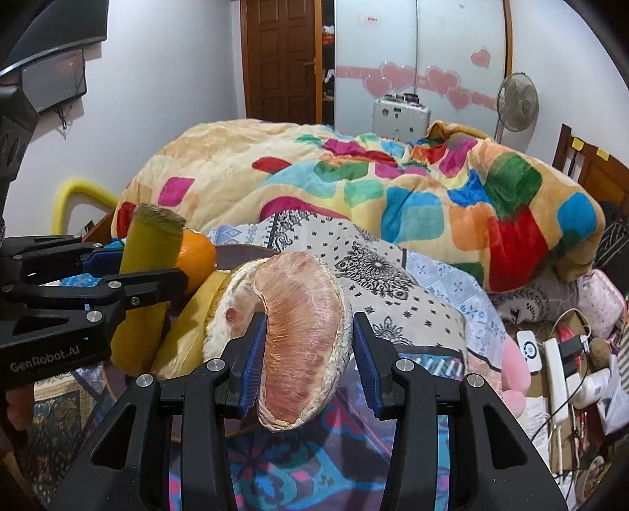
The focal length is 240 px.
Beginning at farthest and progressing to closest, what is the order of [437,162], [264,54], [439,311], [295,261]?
[264,54]
[437,162]
[439,311]
[295,261]

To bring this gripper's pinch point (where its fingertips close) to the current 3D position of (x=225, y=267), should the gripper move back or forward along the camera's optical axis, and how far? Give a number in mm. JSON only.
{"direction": "forward", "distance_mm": 103}

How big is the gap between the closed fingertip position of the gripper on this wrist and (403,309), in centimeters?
9.6

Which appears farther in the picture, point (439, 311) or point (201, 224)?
point (201, 224)

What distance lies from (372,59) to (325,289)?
76.44 inches

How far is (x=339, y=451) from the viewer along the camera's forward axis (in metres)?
0.11

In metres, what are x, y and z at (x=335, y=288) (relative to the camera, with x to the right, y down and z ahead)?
(0.013, 0.013, 0.116)

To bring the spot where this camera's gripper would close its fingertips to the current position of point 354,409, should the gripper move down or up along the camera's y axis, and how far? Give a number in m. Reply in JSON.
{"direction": "down", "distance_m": 0.060}

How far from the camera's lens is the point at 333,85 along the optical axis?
1.52 m

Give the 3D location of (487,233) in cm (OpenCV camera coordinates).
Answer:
(32.0, -4.9, 34.3)

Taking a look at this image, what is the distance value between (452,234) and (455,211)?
0.06m

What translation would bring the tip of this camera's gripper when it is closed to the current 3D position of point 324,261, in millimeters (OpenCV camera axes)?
(20, -35, 171)

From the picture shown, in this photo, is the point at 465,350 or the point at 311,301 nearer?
the point at 311,301

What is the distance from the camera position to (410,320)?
17.8 centimetres

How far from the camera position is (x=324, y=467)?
106mm

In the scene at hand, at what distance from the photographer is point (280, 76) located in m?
1.94

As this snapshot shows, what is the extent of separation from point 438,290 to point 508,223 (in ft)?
0.76

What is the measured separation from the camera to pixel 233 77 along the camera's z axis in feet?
6.45

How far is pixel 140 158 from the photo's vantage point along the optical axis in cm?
118.0

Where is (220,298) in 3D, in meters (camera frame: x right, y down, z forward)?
(-0.054, 0.024, 0.144)

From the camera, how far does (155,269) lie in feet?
0.39

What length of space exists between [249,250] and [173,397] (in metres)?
0.19

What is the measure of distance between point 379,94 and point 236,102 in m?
1.57

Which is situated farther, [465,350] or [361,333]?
[465,350]

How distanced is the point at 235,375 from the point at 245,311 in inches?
2.97

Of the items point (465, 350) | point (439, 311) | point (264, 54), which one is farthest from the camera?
point (264, 54)

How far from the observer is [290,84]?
1973mm
